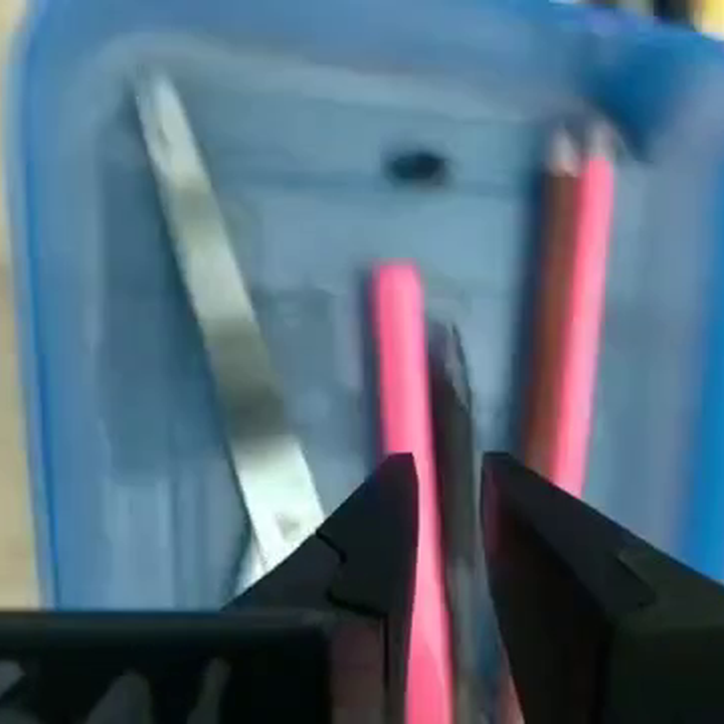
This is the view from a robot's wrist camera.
<question>After a quarter turn to the left, which edge would the blue box located at (69, 302) be closer to, the top or bottom?</question>
<answer>bottom</answer>
<question>Which side of centre, right or left, is the only one the part of the blue box located at (69, 302) is absent from?</question>
<answer>right</answer>
